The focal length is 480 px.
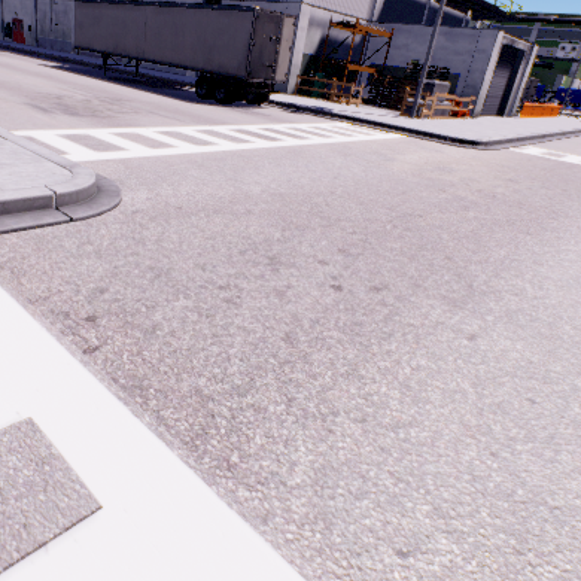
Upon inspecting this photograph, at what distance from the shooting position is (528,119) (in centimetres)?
3651

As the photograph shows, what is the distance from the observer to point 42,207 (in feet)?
18.6

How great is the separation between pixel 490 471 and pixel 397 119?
2120 cm

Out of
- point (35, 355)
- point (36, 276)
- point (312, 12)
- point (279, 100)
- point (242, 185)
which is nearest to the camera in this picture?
point (35, 355)

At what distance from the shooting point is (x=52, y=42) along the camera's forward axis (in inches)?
1619

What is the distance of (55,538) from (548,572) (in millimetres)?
2490

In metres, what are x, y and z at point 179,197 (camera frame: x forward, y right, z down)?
(7.35, -1.79, -1.50)

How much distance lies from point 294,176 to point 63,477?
8215mm

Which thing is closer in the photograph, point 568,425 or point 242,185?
point 568,425

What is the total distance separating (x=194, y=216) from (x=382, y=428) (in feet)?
13.9

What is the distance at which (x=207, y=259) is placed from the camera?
5.42m

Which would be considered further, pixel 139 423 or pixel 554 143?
pixel 554 143

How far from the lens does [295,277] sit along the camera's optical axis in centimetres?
543

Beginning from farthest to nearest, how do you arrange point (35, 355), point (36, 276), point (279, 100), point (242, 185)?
point (279, 100) > point (242, 185) > point (36, 276) > point (35, 355)

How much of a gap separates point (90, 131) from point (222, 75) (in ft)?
36.1

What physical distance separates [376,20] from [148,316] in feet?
111

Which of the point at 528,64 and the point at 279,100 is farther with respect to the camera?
the point at 528,64

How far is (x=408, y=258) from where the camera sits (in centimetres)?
664

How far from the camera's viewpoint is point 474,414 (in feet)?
12.6

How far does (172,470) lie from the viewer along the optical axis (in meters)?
2.77

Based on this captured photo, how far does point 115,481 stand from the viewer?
2614mm

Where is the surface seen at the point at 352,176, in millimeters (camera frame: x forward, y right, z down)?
(10797, 1326, -2584)

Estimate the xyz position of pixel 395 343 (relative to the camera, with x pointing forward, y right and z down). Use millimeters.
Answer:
(4563, 915, 458)
